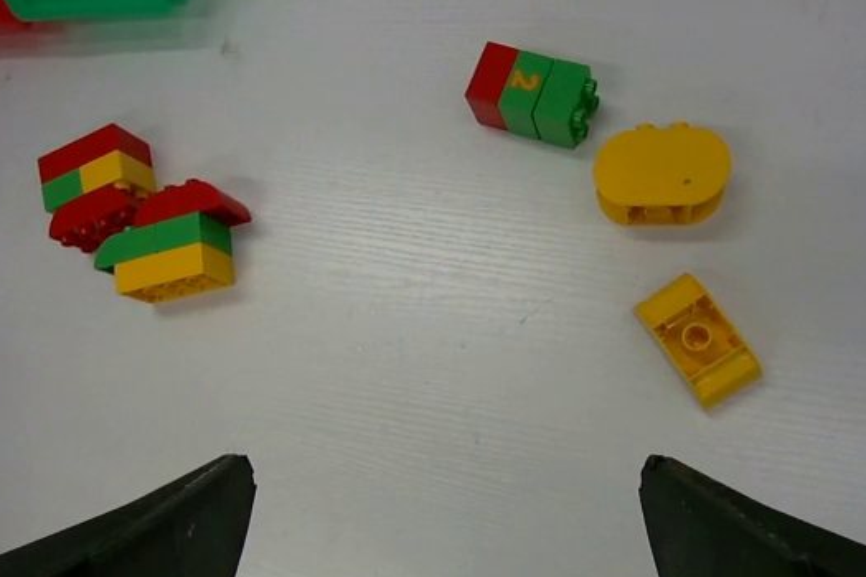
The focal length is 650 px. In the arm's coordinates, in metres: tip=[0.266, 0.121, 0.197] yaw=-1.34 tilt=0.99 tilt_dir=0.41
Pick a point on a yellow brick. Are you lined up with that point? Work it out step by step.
Yellow brick: pixel (116, 167)
Spot straight below the gripper: (556, 459)
Gap right in the image: about -0.262 m
Gap up in the image: about 0.183 m
Image right, in the arm's axes = (cos(yaw), sin(yaw)) = (cos(-1.34), sin(-1.34)) = (0.229, -0.973)
Image up, in the arm's axes = (-sin(yaw), cos(yaw)) = (0.973, 0.229)
Move = gap right * image right + gap up * image up = -0.262 * (0.229, -0.973) + 0.183 * (0.973, 0.229) = (0.118, 0.297) m
Target = tip + move = (0.266, 0.121) + (0.118, 0.297) = (0.384, 0.418) m
Length of the move = sqrt(0.118^2 + 0.297^2) = 0.320 m
Lined up (within 0.02 m)? 0.320 >= 0.02, so no
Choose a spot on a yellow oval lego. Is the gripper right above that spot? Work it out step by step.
Yellow oval lego: pixel (658, 175)
Spot straight below the gripper: (556, 459)
Gap right in the image: about 0.057 m
Gap up in the image: about 0.133 m
Image right, in the arm's axes = (cos(yaw), sin(yaw)) = (cos(-1.34), sin(-1.34)) = (0.229, -0.973)
Image up, in the arm's axes = (-sin(yaw), cos(yaw)) = (0.973, 0.229)
Move = gap right * image right + gap up * image up = 0.057 * (0.229, -0.973) + 0.133 * (0.973, 0.229) = (0.142, -0.025) m
Target = tip + move = (0.266, 0.121) + (0.142, -0.025) = (0.408, 0.096) m
Length of the move = sqrt(0.142^2 + (-0.025)^2) = 0.144 m
Lined up (within 0.02 m)? 0.144 >= 0.02, so no
